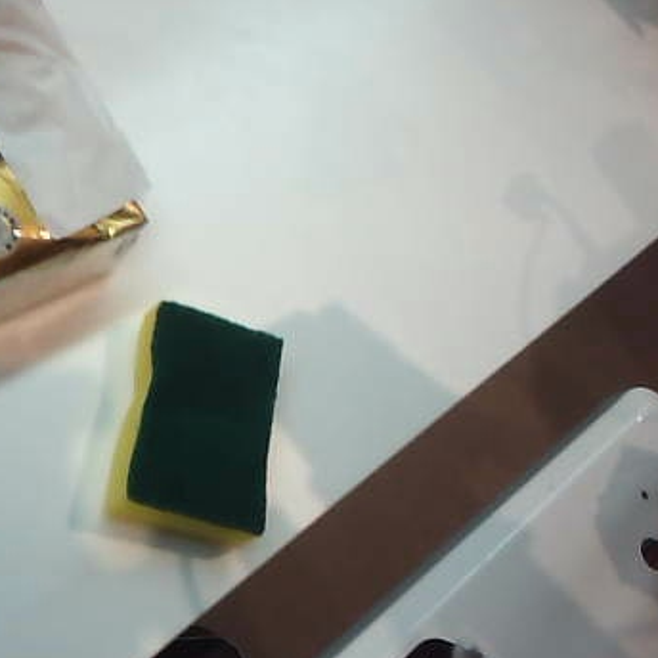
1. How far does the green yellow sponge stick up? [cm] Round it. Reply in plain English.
Its top is 3 cm up.
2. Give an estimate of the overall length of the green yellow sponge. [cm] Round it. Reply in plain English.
10 cm, roughly.
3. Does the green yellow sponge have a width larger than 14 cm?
No
